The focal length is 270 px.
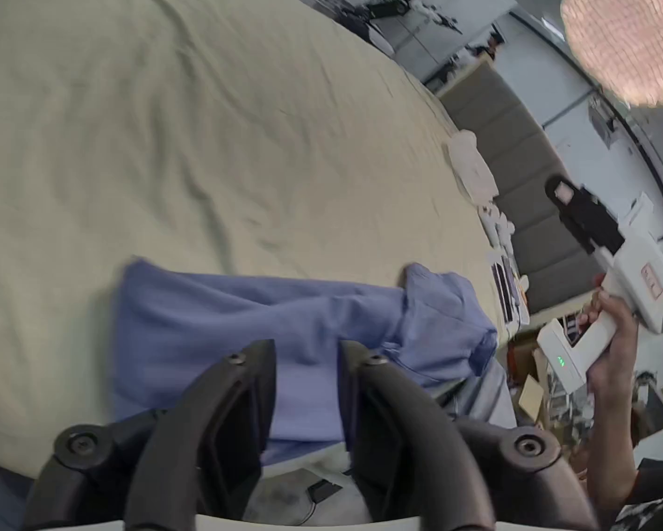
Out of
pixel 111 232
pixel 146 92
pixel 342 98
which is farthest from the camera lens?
pixel 342 98

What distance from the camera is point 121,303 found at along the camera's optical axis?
0.410 ft

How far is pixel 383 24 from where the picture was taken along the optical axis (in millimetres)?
2845

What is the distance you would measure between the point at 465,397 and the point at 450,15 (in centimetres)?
359.5

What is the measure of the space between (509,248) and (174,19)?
1073mm

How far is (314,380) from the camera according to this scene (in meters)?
0.20

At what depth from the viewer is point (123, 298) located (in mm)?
126

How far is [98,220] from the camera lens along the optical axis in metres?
0.13

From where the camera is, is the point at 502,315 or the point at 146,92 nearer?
the point at 146,92

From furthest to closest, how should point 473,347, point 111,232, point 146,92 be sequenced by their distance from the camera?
point 473,347 > point 146,92 > point 111,232

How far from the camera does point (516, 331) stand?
24.21 inches

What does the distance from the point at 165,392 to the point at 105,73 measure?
0.29 meters

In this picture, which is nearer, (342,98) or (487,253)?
(342,98)

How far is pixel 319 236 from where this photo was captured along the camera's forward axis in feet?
0.86

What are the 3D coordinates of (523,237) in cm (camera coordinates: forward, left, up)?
(85.1, -73.9, 8.2)

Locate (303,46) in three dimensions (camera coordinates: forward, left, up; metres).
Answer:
(0.418, 0.049, 0.448)

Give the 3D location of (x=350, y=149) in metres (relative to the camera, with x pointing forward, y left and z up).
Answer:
(0.362, -0.030, 0.169)

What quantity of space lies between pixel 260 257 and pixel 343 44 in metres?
0.75

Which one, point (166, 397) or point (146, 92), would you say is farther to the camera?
point (146, 92)

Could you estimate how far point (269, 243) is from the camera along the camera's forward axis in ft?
0.73

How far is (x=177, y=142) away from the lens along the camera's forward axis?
18.7 cm

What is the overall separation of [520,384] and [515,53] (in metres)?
8.29

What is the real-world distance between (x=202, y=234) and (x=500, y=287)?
2.305 ft
